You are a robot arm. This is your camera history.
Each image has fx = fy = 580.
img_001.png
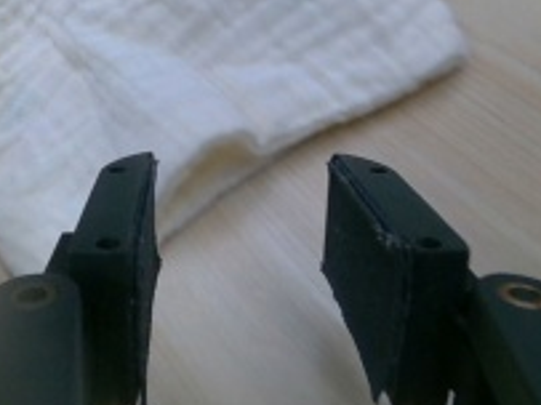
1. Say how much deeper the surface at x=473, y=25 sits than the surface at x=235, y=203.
0.024 m
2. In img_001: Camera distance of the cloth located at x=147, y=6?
0.171 m
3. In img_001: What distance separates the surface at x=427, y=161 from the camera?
0.158 m
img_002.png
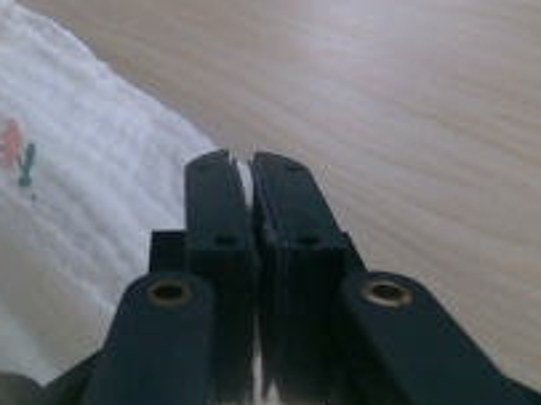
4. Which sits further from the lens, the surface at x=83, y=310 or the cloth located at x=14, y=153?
the surface at x=83, y=310
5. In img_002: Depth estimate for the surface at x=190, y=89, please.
0.319 m
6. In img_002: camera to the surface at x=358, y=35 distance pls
0.337 m
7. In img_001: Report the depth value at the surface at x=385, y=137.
0.163 m
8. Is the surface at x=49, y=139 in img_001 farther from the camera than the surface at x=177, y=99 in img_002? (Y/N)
N
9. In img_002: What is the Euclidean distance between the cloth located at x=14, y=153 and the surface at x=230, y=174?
0.088 m
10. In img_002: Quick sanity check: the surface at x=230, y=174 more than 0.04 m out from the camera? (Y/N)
Y
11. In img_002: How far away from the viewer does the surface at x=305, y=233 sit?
0.082 m
